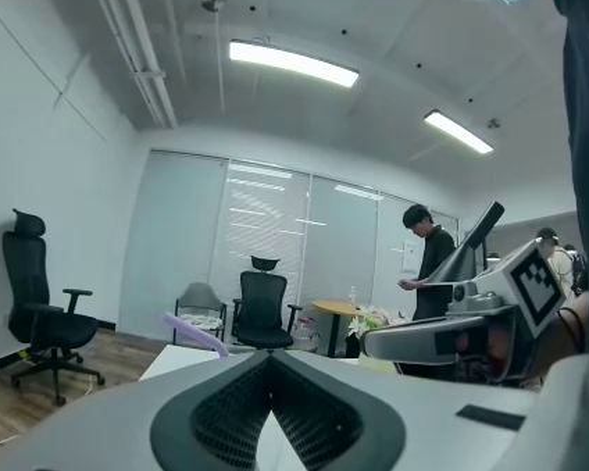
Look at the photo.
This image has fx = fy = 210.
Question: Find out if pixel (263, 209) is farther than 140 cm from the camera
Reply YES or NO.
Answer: YES

